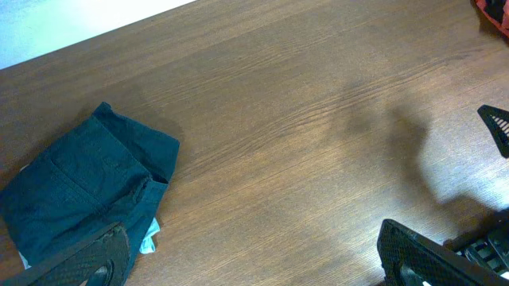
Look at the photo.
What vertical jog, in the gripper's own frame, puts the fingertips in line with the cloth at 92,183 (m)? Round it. Go 0.18 metres down.
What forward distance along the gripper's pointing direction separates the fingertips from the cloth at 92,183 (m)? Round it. About 0.29 metres, forward only.
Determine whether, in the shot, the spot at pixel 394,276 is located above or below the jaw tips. In the shot, the spot at pixel 394,276 is below the jaw tips.
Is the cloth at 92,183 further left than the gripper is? Yes.
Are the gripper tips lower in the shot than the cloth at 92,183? Yes.
